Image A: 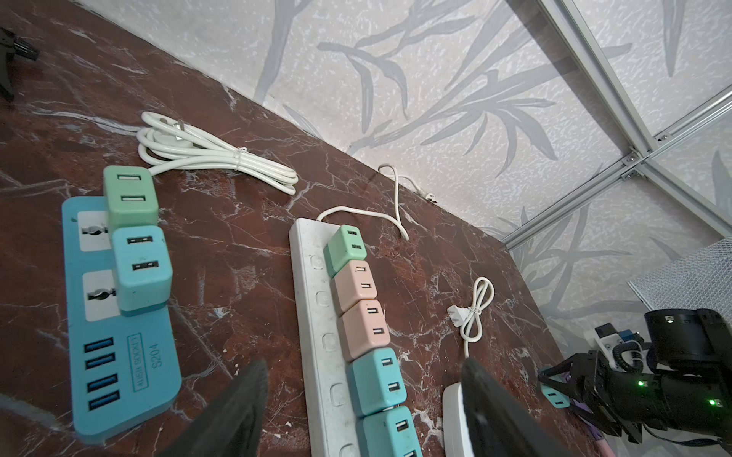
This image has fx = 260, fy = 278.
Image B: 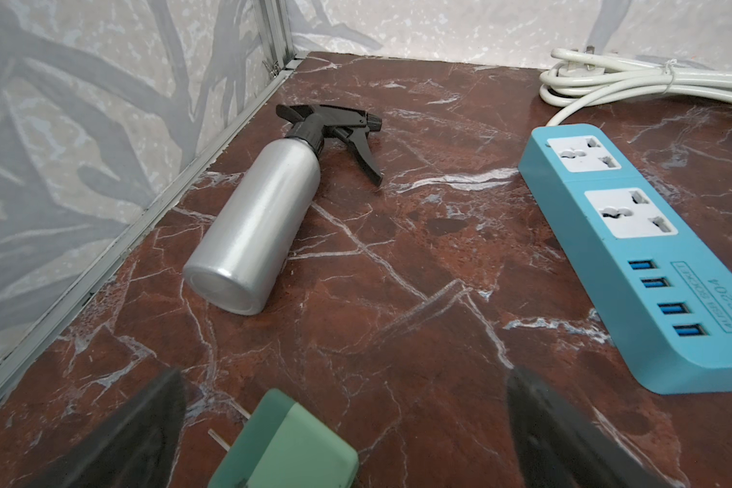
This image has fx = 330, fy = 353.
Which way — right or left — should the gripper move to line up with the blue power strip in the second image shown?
right
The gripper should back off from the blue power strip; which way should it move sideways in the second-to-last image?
right
